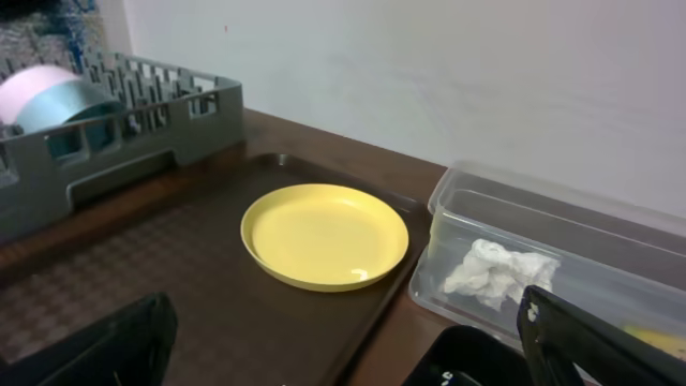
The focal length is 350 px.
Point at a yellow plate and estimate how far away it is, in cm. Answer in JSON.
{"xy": [325, 236], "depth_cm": 39.9}
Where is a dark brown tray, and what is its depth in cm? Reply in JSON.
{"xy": [270, 332], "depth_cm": 28.5}
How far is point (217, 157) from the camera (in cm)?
56.7
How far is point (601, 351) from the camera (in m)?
0.065
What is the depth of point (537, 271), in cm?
26.4
